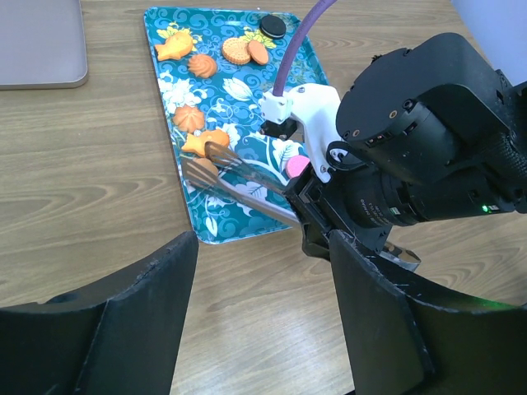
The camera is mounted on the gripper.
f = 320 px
<question>If the gripper's fingertips are the origin and the axes are the camera's (x right, y up, z backward), what are the round orange cookie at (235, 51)'s coordinates in mm?</question>
<answer>(-45, 242, -335)</answer>
